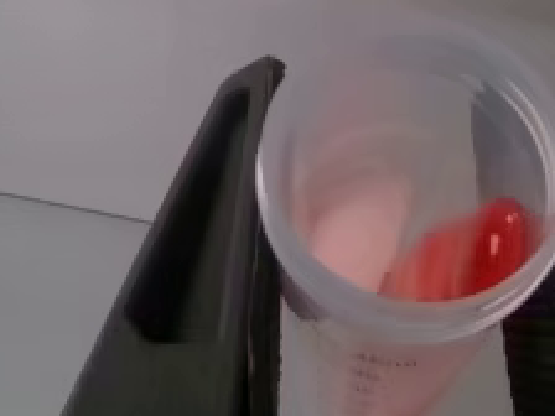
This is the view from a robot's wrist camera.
Q: Guess how far the spot at (90, 298) is from the lens.
A: roughly 44.8 in
Q: Does the spot at (55, 308) or the spot at (214, 28) sit farther from the camera?
A: the spot at (55, 308)
Q: How far away does the spot at (18, 105) sit from the point where this was shot?
A: roughly 40.7 in
Q: i need the depth for the spot at (58, 97)
A: roughly 40.0 in
Q: Say the depth of the spot at (13, 33).
A: roughly 37.5 in
Q: What is the true 3D distance from the spot at (18, 105) to the spot at (13, 33)?
A: roughly 4.4 in
